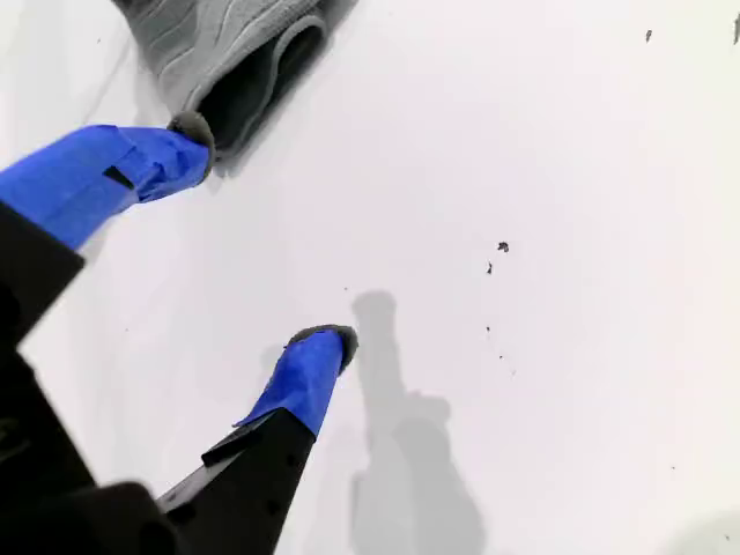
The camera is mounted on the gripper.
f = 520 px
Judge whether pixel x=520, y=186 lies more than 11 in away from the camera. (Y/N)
N

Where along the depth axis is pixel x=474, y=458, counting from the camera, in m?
0.169 m

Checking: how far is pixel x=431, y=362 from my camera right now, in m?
0.180 m

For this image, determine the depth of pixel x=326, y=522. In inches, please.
7.8 in

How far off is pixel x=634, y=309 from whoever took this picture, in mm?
148 mm

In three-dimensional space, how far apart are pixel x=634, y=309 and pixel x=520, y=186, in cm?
5.0 cm

